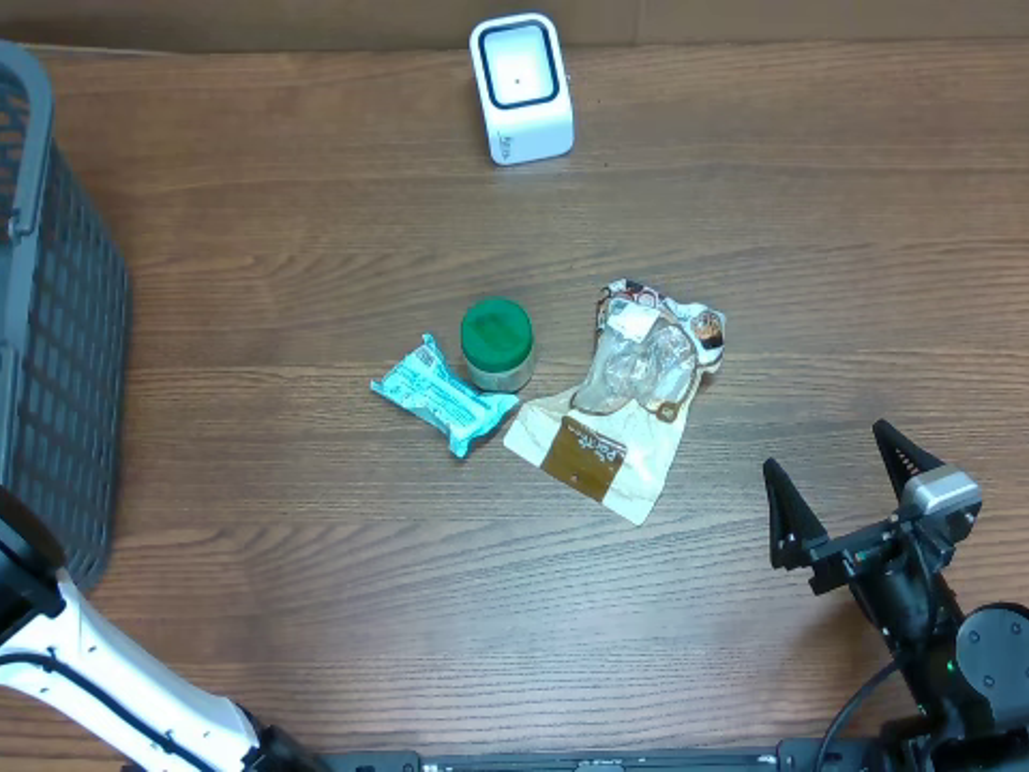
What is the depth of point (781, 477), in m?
0.715
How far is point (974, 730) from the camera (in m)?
0.610
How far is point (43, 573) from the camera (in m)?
0.542
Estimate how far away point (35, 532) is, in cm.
55.0
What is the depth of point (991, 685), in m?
0.582
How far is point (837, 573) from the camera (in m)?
0.678
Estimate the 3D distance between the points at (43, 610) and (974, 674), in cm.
53.9
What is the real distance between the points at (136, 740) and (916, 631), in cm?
51.4
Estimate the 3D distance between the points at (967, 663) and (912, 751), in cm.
11.0
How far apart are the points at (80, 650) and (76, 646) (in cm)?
0.5
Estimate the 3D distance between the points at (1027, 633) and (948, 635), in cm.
4.5
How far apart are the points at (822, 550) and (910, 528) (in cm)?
10.6
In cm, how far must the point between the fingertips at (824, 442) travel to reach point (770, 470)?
5.2
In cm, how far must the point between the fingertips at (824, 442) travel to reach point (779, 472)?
5.3
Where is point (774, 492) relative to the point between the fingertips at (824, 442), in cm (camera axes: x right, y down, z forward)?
-4.1, 3.6, -1.5
